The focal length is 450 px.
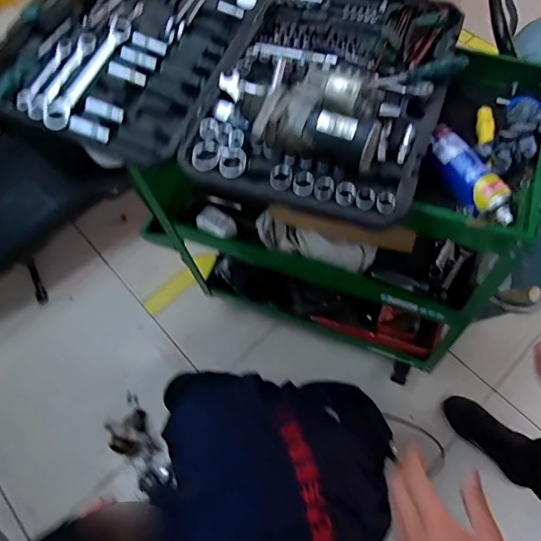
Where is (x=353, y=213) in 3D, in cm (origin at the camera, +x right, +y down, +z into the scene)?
(11.3, -7.8, 60.8)

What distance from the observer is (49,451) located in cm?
142.5

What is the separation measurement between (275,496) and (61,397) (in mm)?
1007

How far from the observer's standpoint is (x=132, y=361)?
63.26 inches

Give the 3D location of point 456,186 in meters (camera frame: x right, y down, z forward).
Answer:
(0.290, -0.131, 0.684)

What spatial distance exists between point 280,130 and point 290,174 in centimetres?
6.4

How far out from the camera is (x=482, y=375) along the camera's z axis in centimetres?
138.0

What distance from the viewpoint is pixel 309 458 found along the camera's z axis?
0.776m

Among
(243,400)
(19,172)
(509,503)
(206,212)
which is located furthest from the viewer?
(19,172)

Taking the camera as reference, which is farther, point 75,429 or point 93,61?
point 75,429

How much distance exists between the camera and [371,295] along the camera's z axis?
0.994 m

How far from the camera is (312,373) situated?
59.41 inches

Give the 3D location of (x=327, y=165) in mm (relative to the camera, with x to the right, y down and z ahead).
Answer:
(83, -151, 641)

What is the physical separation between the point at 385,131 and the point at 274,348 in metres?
1.012

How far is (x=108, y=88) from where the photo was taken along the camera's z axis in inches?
28.97

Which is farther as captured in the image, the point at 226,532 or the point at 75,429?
the point at 75,429

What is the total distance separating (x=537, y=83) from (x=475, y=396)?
3.045 ft

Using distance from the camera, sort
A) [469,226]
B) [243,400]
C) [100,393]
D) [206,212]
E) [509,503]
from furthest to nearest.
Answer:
[100,393] → [509,503] → [206,212] → [243,400] → [469,226]

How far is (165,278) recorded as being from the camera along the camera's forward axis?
176.3cm

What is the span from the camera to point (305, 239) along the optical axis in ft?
3.331

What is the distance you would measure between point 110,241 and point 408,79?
4.224ft

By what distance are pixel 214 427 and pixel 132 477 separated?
0.729m

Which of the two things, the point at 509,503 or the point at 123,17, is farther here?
the point at 509,503
